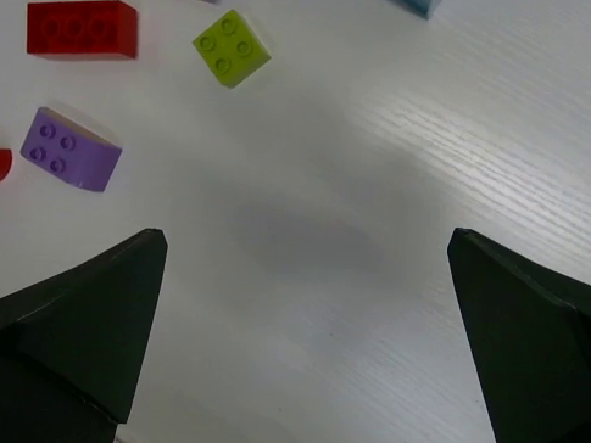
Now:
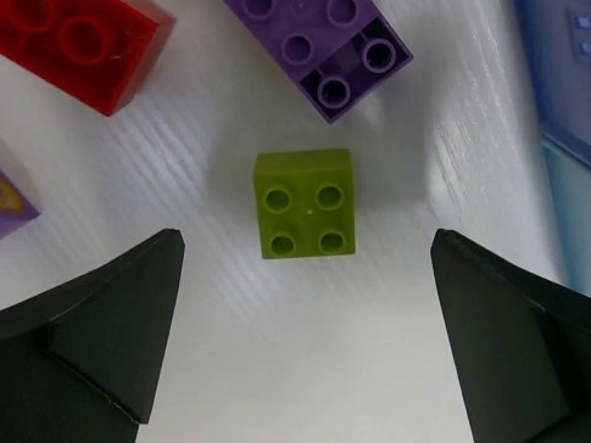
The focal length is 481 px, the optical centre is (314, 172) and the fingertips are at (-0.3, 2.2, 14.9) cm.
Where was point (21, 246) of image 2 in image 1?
[124, 174]
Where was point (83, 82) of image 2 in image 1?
[103, 44]
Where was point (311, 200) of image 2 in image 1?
[220, 32]
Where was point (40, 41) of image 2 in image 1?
[82, 39]
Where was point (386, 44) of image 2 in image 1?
out of view
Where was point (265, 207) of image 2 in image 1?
[201, 49]
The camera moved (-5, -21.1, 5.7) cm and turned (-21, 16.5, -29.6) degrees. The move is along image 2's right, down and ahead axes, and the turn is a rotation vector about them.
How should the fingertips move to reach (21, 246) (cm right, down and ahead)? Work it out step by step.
Same point in image 1: (124, 174)
Lens distortion: small
Without the rotation = (124, 174) rotated by (21, -16.5, 29.6) degrees = (-7, -193)
Disparity in y = -193 - 246 = -439 px
Pixels from centre = -193 - 172 = -365 px
Depth = (focal length * move down - pixels from centre * move ahead) / disparity = (481 * (-21.1) - (-365) * 5.7) / (-439) = (-10149.1 - (-2080.5)) / (-439) = -8068.6 / (-439) = 18.4 cm
Right of the camera ~ -11.4 cm
Down from the camera ~ 2.8 cm
From the fingertips = (right, down, depth) - fingertips = (-11.4, 2.8, 18.4) - (-0.3, 2.2, 14.9) = (-11.1, 0.6, 3.5) cm
Between the fingers? no
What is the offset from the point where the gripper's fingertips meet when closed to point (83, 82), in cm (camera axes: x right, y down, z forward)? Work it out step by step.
Same point in image 1: (103, 44)
Lens distortion: small
Without the rotation = (103, 44) rotated by (21, -16.5, 29.6) degrees = (27, -411)
Disparity in y = -411 - 82 = -493 px
Pixels from centre = -411 - 172 = -583 px
Depth = (focal length * move down - pixels from centre * move ahead) / disparity = (481 * (-21.1) - (-583) * 5.7) / (-493) = (-10149.1 - (-3323.1)) / (-493) = -6826 / (-493) = 13.8 cm
Right of the camera = (x - centre x) * depth / focal length = (83 - 314) * 13.8 / 481 = -6.6 cm
Down from the camera = (y - centre y) * depth / focal length = (82 - 172) * 13.8 / 481 = -2.6 cm
From the fingertips = (right, down, depth) - fingertips = (-6.6, -2.6, 13.8) - (-0.3, 2.2, 14.9) = (-6.3, -4.8, -1.1) cm
Between the fingers? no
